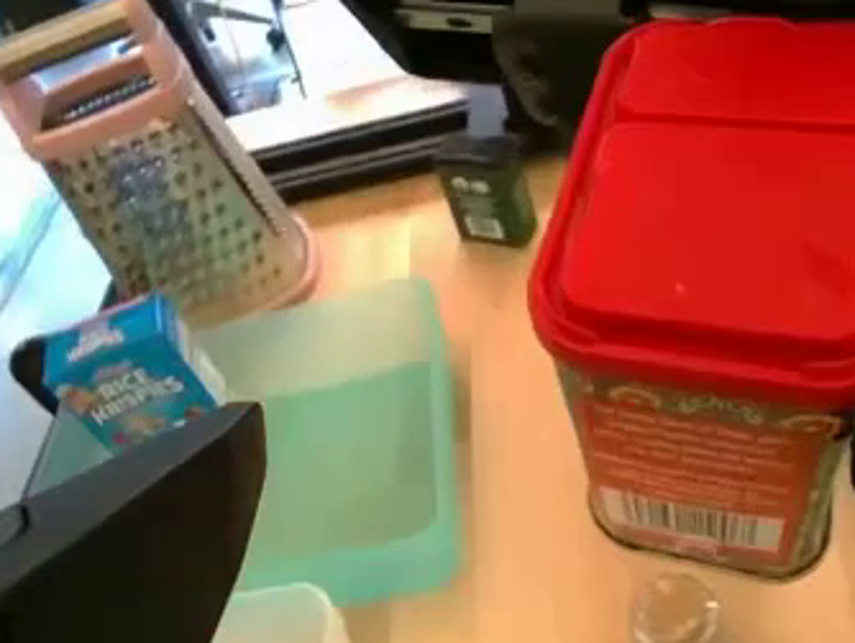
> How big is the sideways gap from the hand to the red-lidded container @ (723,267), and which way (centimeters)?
right by 2.2 cm
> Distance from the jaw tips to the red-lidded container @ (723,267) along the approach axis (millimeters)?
7 mm
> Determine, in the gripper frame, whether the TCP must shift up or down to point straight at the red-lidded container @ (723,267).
up
